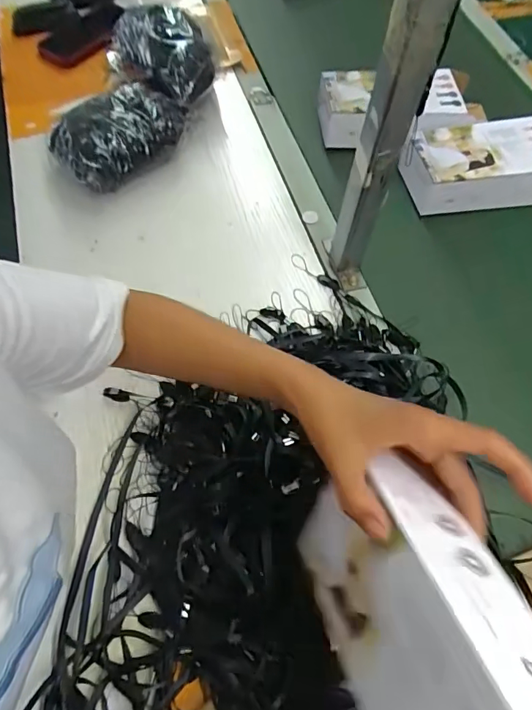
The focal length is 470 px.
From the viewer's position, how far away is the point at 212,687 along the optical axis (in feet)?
1.180

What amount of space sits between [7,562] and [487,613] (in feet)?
0.872

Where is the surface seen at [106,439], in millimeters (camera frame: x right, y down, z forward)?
(-160, 85, 469)

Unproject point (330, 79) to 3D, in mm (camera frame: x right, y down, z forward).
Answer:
(92, -389, 668)

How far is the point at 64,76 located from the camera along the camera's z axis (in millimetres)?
770

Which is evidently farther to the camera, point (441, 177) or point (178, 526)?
point (441, 177)

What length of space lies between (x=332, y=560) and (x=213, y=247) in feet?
1.402

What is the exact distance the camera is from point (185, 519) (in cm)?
39.8

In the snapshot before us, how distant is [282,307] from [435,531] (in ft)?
1.108

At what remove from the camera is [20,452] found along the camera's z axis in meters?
0.294

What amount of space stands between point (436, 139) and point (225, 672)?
2.106 feet

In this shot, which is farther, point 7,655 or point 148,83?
point 148,83

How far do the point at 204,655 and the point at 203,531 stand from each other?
8.9 cm

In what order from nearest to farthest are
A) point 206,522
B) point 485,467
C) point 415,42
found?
point 415,42
point 206,522
point 485,467

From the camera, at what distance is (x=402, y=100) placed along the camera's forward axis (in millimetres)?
368

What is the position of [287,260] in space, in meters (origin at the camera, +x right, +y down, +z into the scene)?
(0.026, -0.117, 0.582)

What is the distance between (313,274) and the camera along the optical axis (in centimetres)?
56.8

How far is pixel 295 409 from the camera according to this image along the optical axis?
30.8 cm

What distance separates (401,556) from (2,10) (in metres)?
1.063

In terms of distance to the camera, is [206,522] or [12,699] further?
[206,522]

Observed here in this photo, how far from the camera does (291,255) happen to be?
1.920ft

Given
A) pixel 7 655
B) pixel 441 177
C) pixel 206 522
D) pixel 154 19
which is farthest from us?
pixel 154 19

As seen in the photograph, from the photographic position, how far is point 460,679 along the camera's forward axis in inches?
7.28
